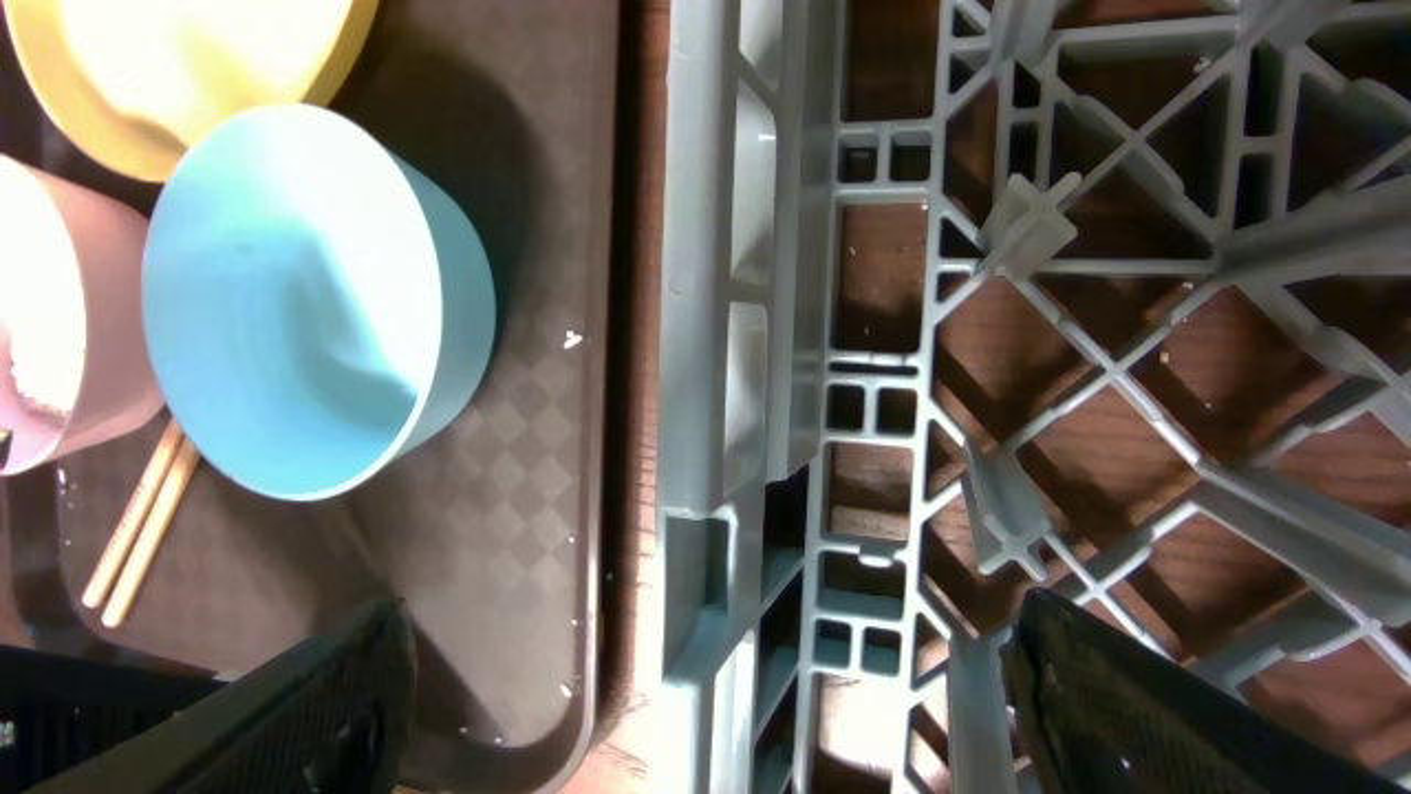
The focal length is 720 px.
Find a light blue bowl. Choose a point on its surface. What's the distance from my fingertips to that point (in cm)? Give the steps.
Where the fingertips would meet: at (697, 657), depth: about 9.5 cm
Light blue bowl: at (320, 285), depth: about 26.8 cm
Forward = object depth - fingertip depth = 26.8 - 9.5 = 17.3 cm
Right of the fingertips: about -14.2 cm
Down from the fingertips: about -7.5 cm
Total distance = sqrt(forward^2 + right^2 + down^2) = sqrt(17.3^2 + (-14.2)^2 + (-7.5)^2) = 23.6 cm
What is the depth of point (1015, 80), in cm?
17.9
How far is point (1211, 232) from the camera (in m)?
0.17
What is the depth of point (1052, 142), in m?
0.18
